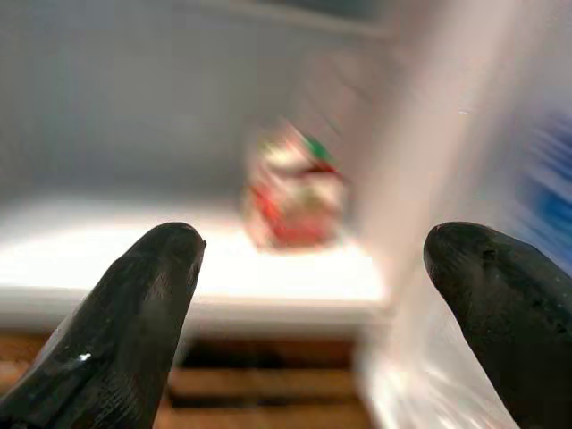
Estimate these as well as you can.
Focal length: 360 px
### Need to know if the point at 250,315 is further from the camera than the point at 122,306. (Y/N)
Y

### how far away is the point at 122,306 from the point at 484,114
8.0 in

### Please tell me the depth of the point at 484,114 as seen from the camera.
7.7 in

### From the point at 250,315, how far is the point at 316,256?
2.8 in

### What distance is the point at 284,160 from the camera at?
10.9 in

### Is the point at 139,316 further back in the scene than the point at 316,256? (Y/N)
N

